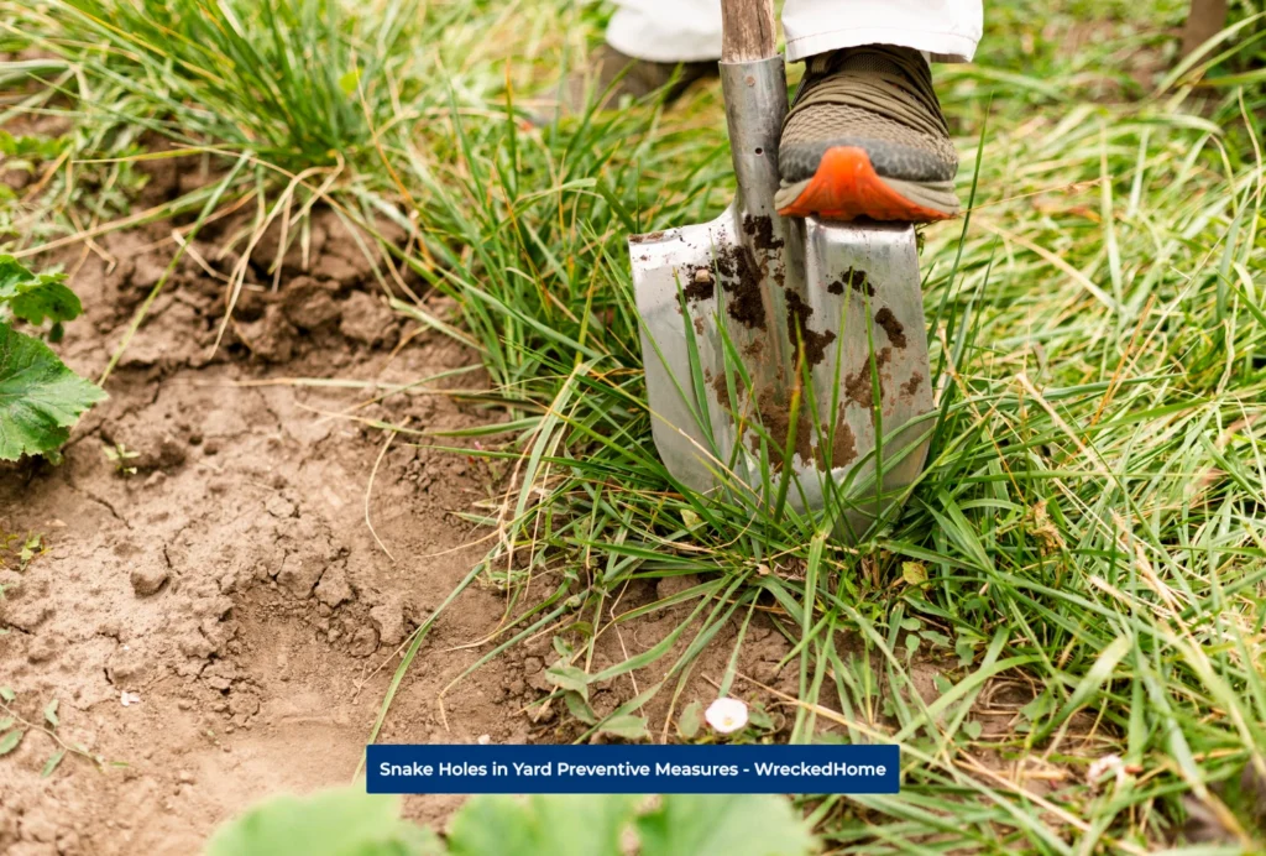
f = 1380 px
Is the breadth of the metal shovel blade smaller than 10 cm?
=> no
What is the direct line distance between the orange shoe sole near (854, 193) and the metal shovel blade near (785, 338) in cm? Roughly is fine. Leave out the unit.
=> 15
Depth to the orange shoe sole, please. (Unit: cm) Roughly is fine. Leave out the unit.
=> 93
